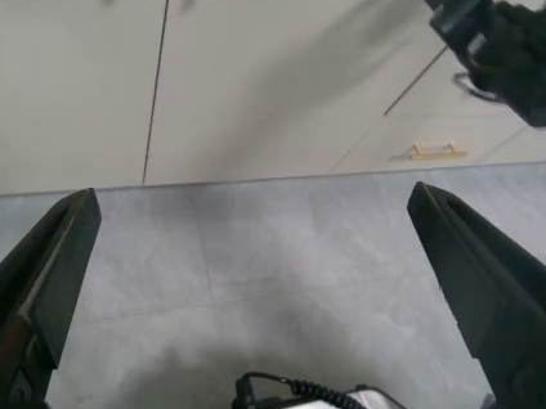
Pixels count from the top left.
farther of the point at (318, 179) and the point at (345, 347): The point at (318, 179)
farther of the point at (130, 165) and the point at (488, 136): The point at (488, 136)
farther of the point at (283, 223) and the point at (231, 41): The point at (283, 223)
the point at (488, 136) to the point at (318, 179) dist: 379 millimeters
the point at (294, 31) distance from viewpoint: 515 millimeters
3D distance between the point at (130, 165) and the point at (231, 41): 293 millimeters
